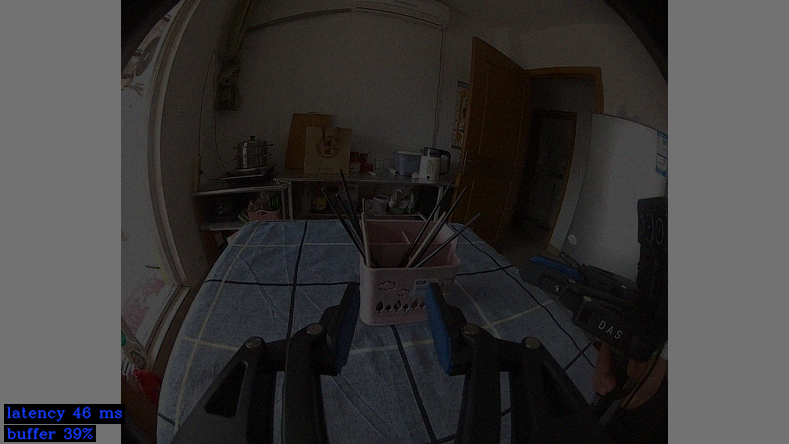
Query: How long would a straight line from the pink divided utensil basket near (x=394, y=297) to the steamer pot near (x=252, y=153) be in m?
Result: about 1.35 m
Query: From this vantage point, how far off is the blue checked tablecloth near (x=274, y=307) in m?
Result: about 0.31 m
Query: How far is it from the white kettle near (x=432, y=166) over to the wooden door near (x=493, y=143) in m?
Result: about 0.60 m
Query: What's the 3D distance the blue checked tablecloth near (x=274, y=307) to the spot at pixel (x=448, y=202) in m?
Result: about 1.43 m
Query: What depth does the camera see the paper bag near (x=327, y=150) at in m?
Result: about 1.28 m
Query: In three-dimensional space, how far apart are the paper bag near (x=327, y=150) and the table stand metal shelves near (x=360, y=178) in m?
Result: about 0.30 m
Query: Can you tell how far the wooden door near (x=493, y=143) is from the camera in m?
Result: about 1.40 m
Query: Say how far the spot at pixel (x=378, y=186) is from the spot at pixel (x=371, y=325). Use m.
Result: about 1.53 m
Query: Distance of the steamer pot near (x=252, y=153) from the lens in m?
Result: about 1.08 m
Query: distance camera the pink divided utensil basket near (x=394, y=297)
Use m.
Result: about 0.30 m
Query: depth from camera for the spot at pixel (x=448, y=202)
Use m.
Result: about 1.54 m
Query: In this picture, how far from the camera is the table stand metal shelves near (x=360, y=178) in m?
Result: about 1.32 m
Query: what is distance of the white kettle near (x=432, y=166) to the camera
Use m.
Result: about 1.33 m
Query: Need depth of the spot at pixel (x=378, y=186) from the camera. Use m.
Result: about 1.74 m
